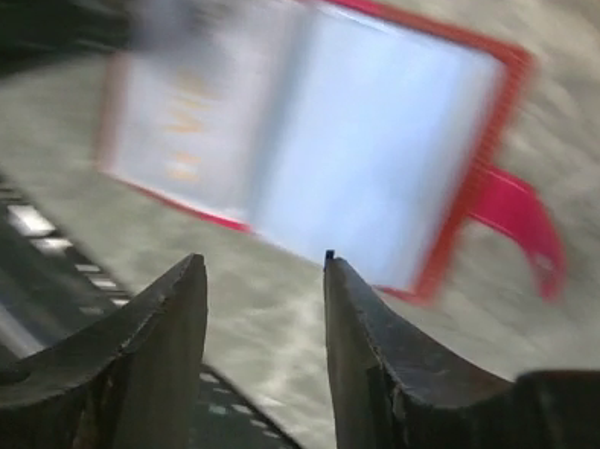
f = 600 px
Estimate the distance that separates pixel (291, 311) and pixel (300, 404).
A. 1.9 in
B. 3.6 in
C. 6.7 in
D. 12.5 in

A

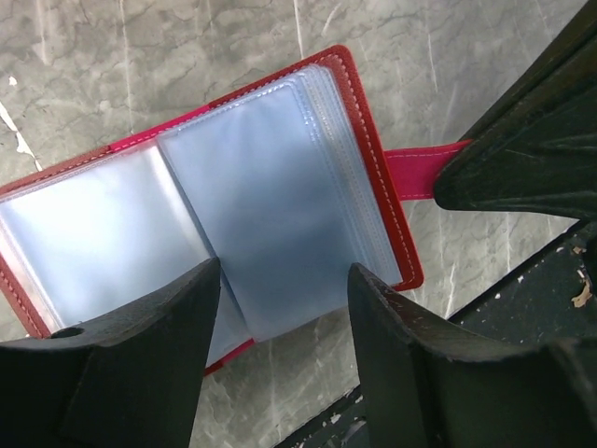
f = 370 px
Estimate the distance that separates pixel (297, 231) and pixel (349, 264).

1.0 in.

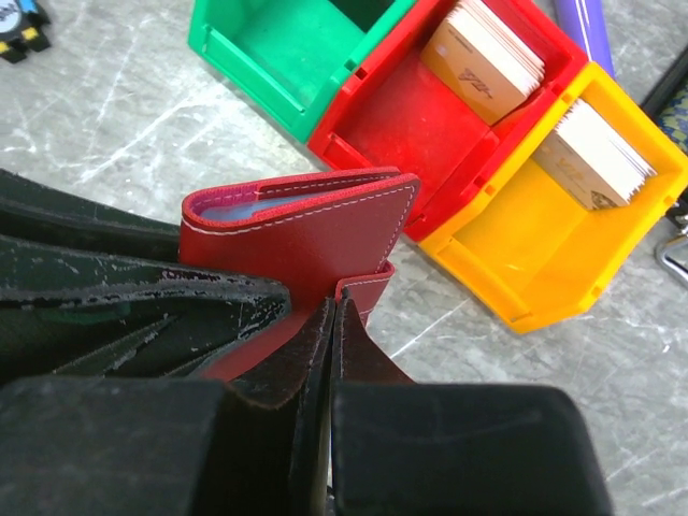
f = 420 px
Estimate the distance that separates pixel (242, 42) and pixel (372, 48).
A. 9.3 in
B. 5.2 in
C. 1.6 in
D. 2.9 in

B

